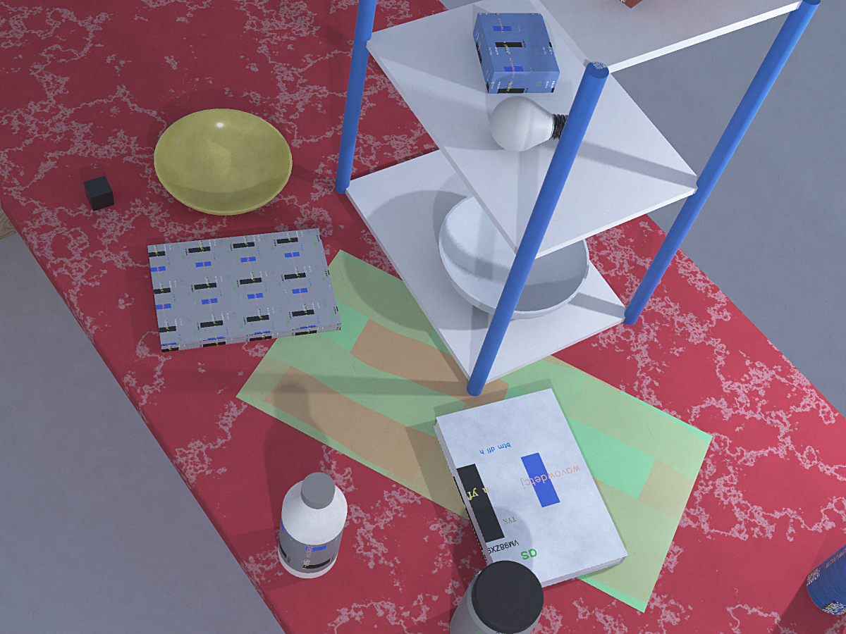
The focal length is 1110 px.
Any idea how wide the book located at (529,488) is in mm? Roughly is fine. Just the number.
141

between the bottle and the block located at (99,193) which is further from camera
block

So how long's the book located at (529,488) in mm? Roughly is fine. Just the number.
205

